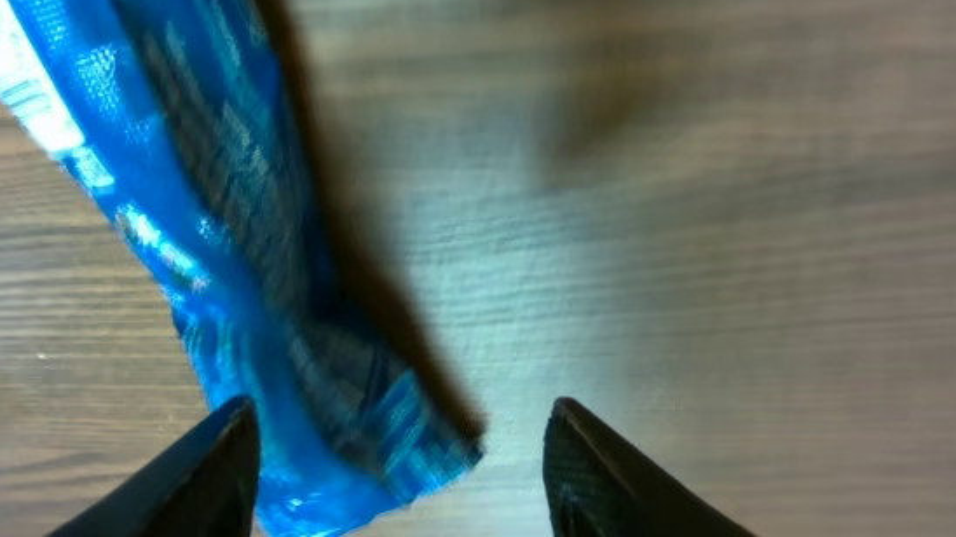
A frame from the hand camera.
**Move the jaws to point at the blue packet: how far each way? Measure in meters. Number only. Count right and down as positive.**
-0.047, -0.066

